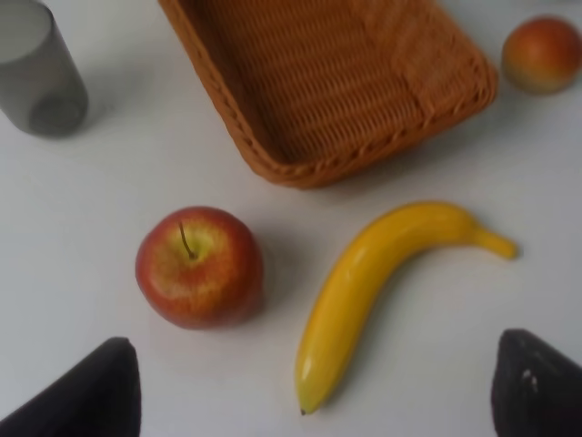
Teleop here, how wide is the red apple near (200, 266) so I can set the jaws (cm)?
8.2 centimeters

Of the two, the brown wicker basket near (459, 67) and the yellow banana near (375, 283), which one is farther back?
The brown wicker basket

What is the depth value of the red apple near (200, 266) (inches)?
14.0 inches

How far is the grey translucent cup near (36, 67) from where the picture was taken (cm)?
40.6 centimeters

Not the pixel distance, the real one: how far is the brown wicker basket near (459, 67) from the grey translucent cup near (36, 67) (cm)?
32.5 centimeters

